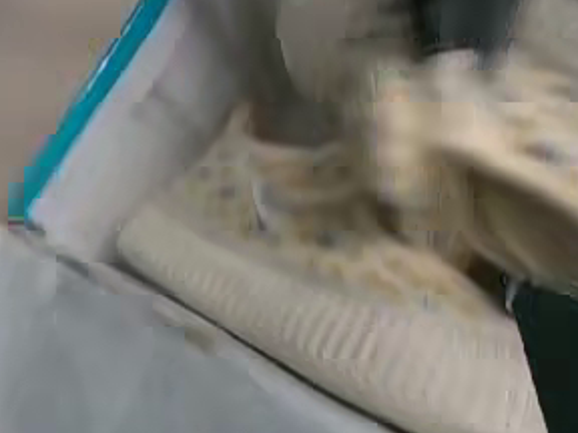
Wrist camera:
Q1. Is it the case that point (221,41) lies farther from the camera than point (560,319)?
A1. Yes

Q2. Is point (233,239) farther from the camera than point (530,363)?
A2. Yes

Q3. Estimate the camera's range to point (211,53). Tell me briefly.
A3. 27.1 cm, roughly.

Q4. I'd like the distance from the camera to point (183,57). Tell me briefly.
A4. Roughly 26.3 cm.

